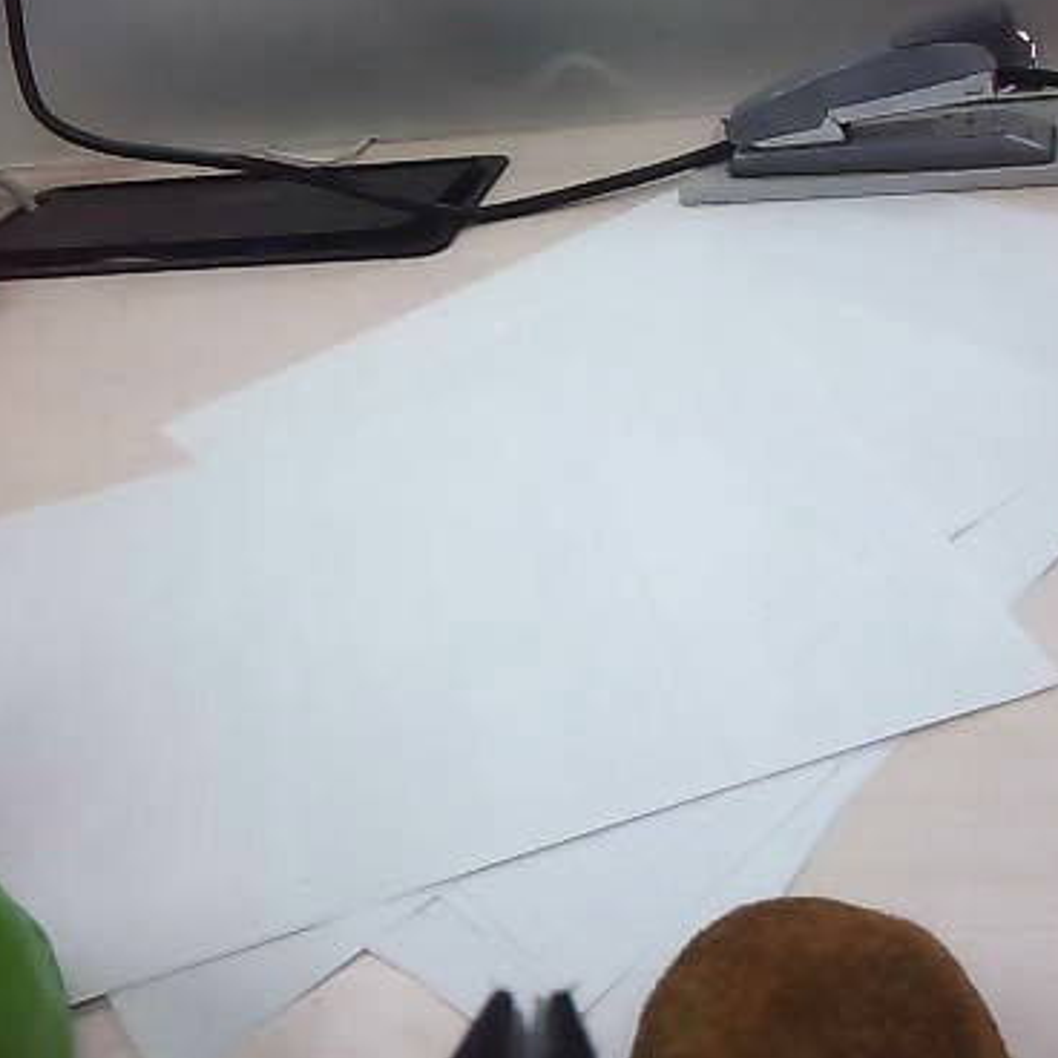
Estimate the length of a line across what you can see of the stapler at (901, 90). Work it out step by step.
Real size ≈ 6.5 cm
Opposite edges: (899, 31), (907, 192)
Apparent size = √((907 - 899)² + (192 - 31)²) = 161 px
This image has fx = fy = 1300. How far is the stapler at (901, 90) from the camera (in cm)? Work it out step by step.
Depth = focal length · real size / apparent size = 1300 · 6.5 / 161 = 52.5 cm
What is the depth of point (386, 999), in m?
0.25
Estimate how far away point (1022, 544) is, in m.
0.34
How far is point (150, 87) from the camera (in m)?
0.71
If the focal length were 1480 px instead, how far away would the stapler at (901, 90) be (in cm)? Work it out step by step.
Depth = focal length · real size / apparent size = 1480 · 6.5 / 161 = 59.8 cm
